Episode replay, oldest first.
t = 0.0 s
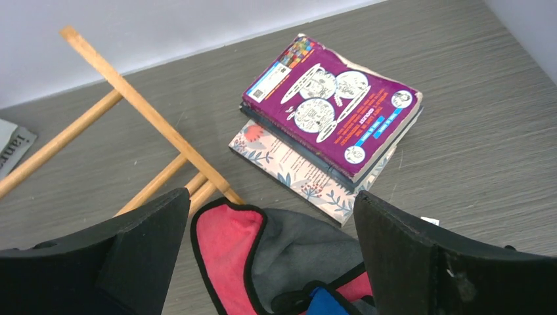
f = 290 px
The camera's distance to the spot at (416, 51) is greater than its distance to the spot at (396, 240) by 36.3 cm.
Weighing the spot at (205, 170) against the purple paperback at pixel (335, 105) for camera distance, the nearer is the spot at (205, 170).
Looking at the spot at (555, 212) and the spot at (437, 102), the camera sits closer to the spot at (555, 212).
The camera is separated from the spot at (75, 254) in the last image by 6.6 cm.
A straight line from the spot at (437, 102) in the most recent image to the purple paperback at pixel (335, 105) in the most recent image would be 16.9 cm long.
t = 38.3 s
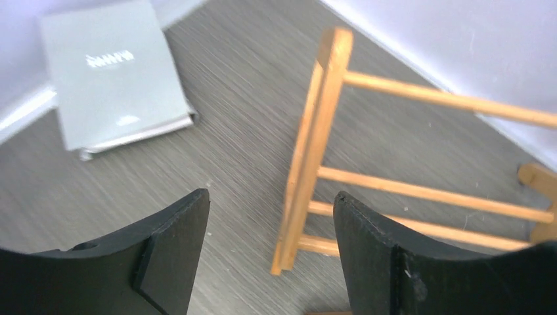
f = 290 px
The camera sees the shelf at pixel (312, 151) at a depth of 20.1 cm.
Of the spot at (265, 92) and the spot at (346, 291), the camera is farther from the spot at (265, 92).
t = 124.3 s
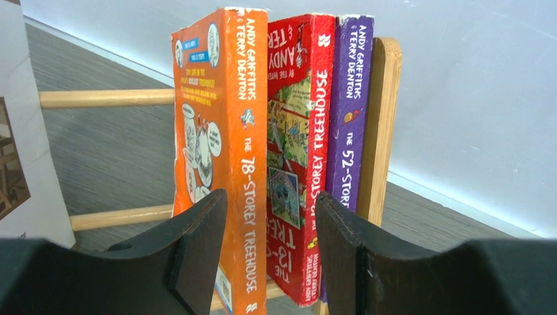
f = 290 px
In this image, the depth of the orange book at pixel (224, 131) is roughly 15.4 cm.
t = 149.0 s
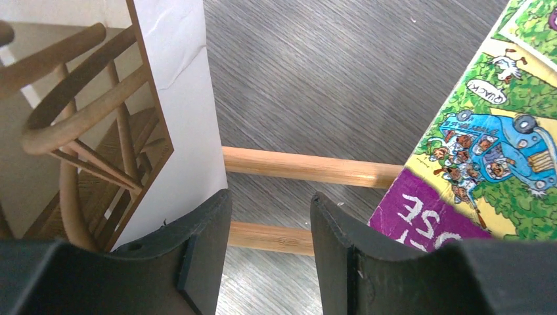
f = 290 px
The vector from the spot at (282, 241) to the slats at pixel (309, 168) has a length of 5.2 cm.
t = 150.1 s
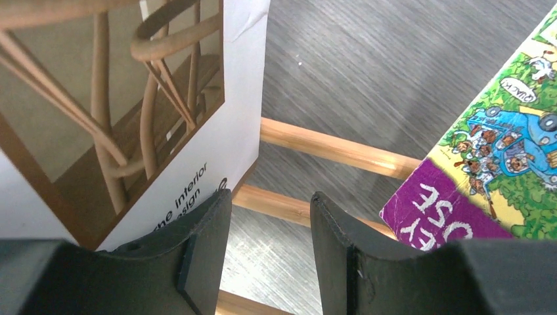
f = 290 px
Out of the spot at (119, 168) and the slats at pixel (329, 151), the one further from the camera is the slats at pixel (329, 151).
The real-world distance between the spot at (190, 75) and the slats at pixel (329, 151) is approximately 11.2 cm.
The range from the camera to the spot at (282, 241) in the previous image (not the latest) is 18.5 cm.
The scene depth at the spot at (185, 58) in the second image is 44.7 cm.
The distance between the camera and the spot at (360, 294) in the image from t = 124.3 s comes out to 7.1 cm.
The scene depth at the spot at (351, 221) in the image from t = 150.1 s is 9.8 cm.
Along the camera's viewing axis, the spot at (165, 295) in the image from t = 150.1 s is 6.1 cm out.
